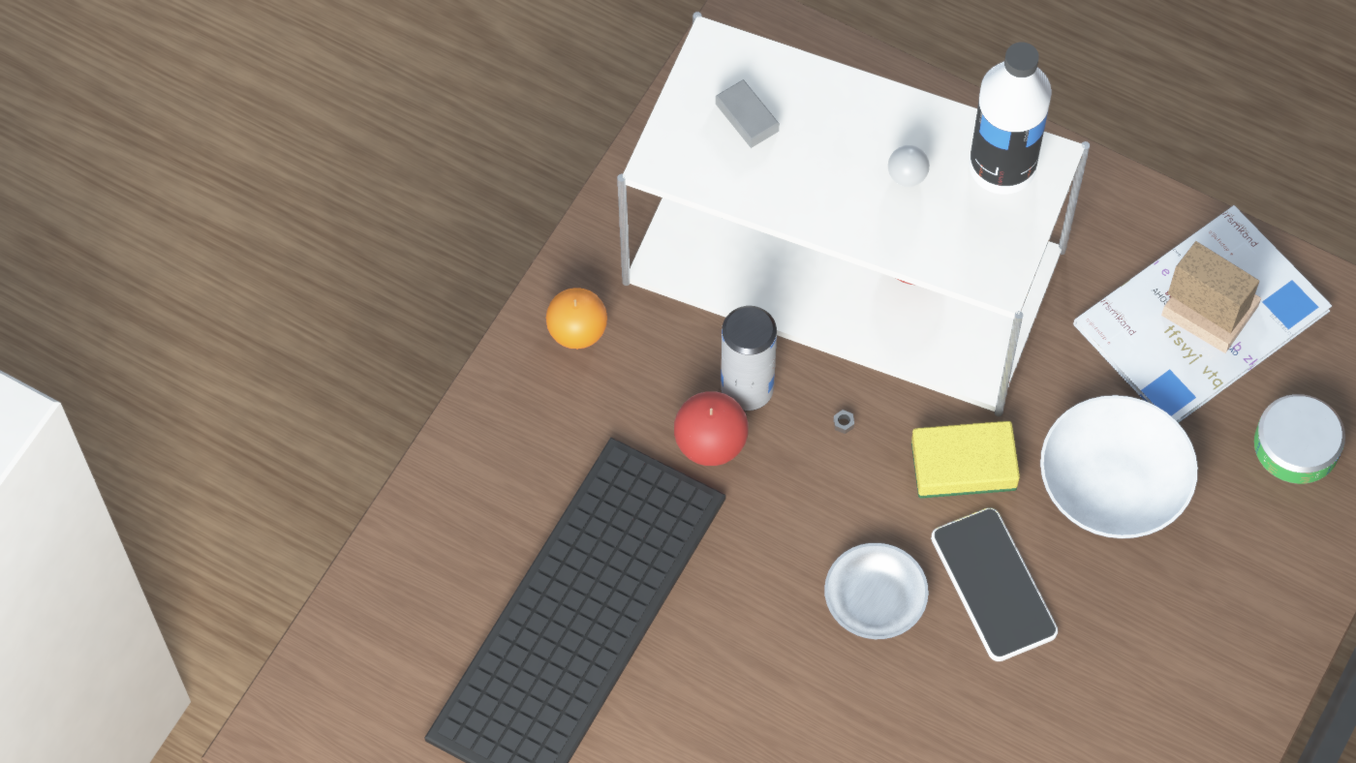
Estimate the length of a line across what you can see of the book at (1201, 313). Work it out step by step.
Physical span ≈ 14.8 cm
Edges: (1160, 258), (1245, 373)
Apparent span = √((1245 - 1160)² + (373 - 258)²) = 143 px
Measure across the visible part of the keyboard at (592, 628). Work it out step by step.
Physical span ≈ 12.9 cm
Edges: (520, 583), (632, 653)
Apparent span = √((632 - 520)² + (653 - 583)²) = 132 px
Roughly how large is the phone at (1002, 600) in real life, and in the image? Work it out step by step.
Physical span ≈ 14.8 cm
Edges: (961, 518), (1027, 650)
Apparent span = √((1027 - 961)² + (650 - 518)²) = 148 px
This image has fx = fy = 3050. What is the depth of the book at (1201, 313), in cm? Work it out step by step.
Depth = focal length × physical span / apparent span = 3050 × 14.8 / 143 = 315.7 cm
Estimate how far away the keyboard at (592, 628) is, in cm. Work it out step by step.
Depth = focal length × physical span / apparent span = 3050 × 12.9 / 132 = 298.1 cm
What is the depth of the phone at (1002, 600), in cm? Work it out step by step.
Depth = focal length × physical span / apparent span = 3050 × 14.8 / 148 = 305.0 cm
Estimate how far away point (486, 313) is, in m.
4.07
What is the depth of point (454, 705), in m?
2.89
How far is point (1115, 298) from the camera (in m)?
3.08
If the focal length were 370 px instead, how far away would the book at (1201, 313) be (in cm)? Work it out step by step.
Depth = focal length × physical span / apparent span = 370 × 14.8 / 143 = 38.3 cm
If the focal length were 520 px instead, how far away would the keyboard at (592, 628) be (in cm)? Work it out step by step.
Depth = focal length × physical span / apparent span = 520 × 12.9 / 132 = 50.8 cm
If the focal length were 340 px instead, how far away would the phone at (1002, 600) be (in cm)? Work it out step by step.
Depth = focal length × physical span / apparent span = 340 × 14.8 / 148 = 34.0 cm
